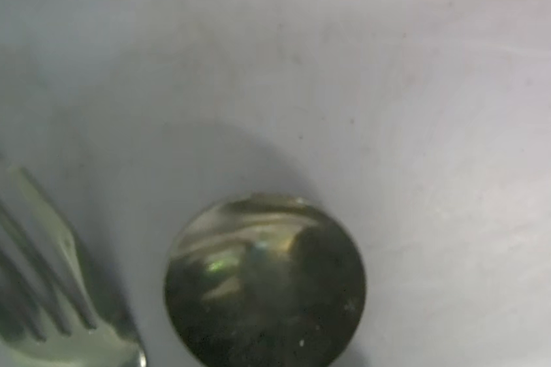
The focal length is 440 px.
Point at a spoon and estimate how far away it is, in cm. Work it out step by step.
Pixel: (263, 273)
Edges: (194, 218), (335, 358)
Apparent size = sqrt((335 - 194)^2 + (358 - 218)^2) = 199 px
Physical size: about 3.9 cm
Depth = focal length * physical size / apparent size = 440 * 3.9 / 199 = 8.6 cm
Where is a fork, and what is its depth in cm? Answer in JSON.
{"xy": [62, 324], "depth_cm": 8.5}
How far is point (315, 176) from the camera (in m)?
0.084
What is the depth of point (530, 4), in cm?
8.1
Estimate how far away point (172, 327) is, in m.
0.084
